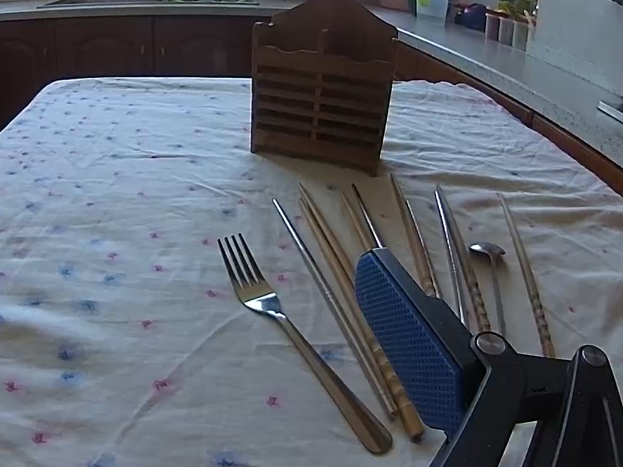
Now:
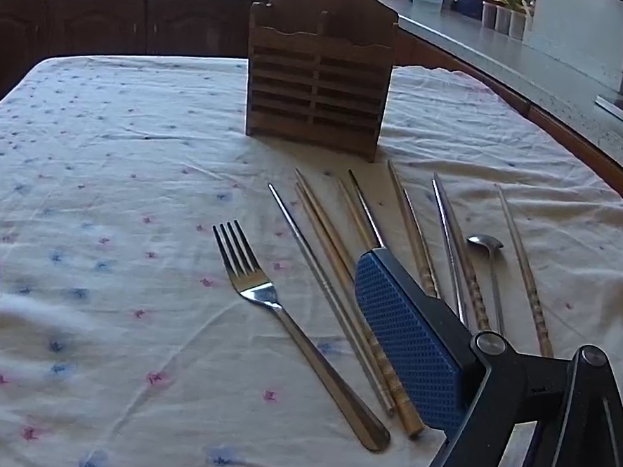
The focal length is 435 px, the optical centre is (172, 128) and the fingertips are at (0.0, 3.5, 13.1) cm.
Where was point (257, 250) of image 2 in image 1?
[262, 263]
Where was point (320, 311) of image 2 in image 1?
[323, 319]
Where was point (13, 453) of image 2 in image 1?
[23, 456]
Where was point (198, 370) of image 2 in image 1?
[203, 377]
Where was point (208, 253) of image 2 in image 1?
[214, 266]
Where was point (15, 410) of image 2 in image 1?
[25, 415]
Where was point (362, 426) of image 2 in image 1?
[364, 429]
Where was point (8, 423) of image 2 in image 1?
[19, 428]
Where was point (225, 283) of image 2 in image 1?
[230, 294]
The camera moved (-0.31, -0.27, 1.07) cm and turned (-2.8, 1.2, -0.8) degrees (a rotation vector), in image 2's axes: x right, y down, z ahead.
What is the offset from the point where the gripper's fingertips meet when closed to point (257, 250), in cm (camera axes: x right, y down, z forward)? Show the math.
Match in image 1: (262, 263)
Lens distortion: small
With the camera's turn undone = (262, 263) rotated by (2.8, -1.2, 0.8) degrees = (250, 241)
Shift in y = 241 - 250 = -9 px, too small to triangulate
Estimated depth ≈ 28.2 cm
Right of the camera ≈ 5.8 cm
Down from the camera ≈ 8.3 cm
Offset = (right, down, depth) - fingertips = (5.8, 8.3, 28.2) - (0.0, 3.5, 13.1) = (5.8, 4.8, 15.1) cm
Is that point where the fingertips would close? no
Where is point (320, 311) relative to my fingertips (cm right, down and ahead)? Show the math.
Match in image 1: (323, 319)
Lens distortion: too large to triangulate
Estimated depth ≈ 22.9 cm
Right of the camera ≈ 8.7 cm
Down from the camera ≈ 10.8 cm
Offset = (right, down, depth) - fingertips = (8.7, 10.8, 22.9) - (0.0, 3.5, 13.1) = (8.7, 7.3, 9.8) cm
Is that point where the fingertips would close? no
